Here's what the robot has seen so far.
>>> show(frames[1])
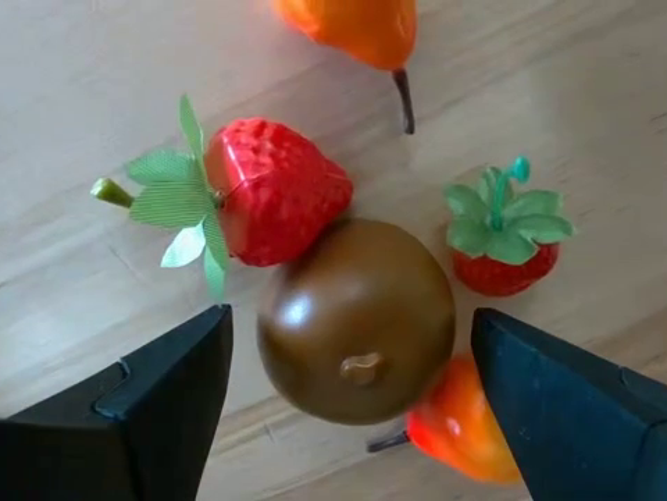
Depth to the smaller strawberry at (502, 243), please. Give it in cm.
About 10.3 cm

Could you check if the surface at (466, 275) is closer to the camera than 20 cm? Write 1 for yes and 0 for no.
1

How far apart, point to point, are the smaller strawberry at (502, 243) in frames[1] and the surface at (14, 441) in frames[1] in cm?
About 9.5 cm

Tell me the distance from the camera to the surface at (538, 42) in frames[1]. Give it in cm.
About 11.0 cm

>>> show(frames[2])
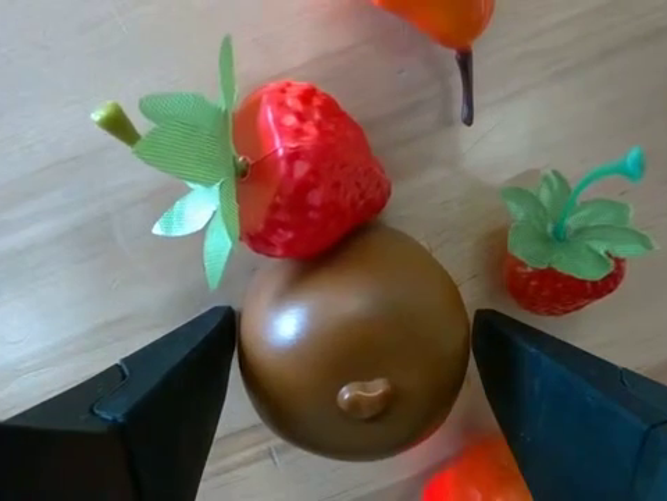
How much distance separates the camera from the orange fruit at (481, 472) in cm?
About 10.0 cm

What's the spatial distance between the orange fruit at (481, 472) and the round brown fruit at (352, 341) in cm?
About 4.7 cm

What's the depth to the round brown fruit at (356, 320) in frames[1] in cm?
About 9.5 cm

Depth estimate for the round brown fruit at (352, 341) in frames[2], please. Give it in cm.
About 8.2 cm

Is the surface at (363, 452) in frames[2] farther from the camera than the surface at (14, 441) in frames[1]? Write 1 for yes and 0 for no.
1

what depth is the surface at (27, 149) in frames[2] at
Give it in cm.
About 9.0 cm

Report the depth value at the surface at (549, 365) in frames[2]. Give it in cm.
About 7.8 cm

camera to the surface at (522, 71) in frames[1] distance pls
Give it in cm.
About 11.1 cm

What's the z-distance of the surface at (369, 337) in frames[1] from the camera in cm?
About 9.6 cm

